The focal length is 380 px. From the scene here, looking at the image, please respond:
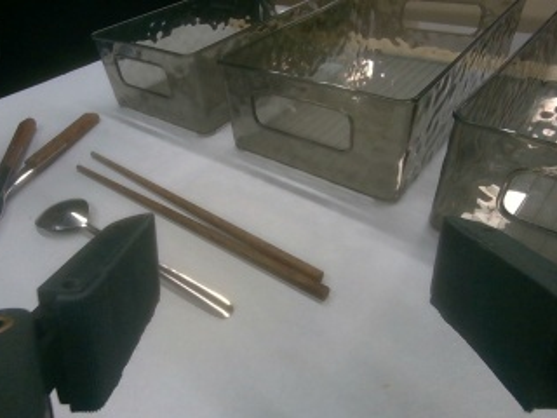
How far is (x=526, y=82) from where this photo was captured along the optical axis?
0.305 m

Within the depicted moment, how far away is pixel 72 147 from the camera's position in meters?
0.354

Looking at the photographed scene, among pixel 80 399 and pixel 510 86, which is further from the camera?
pixel 510 86

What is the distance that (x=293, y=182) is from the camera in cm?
29.1

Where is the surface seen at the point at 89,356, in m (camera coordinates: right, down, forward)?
(-0.032, 0.025, 0.063)

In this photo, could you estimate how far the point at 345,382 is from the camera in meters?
0.176

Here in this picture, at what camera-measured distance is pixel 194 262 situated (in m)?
0.236

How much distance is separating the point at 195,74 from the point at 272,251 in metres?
0.170

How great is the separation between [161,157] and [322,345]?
22.0 centimetres

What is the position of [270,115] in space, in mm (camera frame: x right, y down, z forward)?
(-6, -70, 284)

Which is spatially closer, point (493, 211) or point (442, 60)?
point (493, 211)

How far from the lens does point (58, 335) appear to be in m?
0.060

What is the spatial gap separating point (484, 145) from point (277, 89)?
0.133 meters

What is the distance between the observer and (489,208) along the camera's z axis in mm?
207

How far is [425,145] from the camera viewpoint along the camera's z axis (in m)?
0.268

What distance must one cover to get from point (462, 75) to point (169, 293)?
0.812 feet

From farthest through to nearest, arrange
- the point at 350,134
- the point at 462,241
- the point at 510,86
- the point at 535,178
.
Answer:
the point at 510,86
the point at 350,134
the point at 535,178
the point at 462,241

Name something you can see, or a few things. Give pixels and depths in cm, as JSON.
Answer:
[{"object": "chopsticks", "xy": [214, 223], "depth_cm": 26.0}]
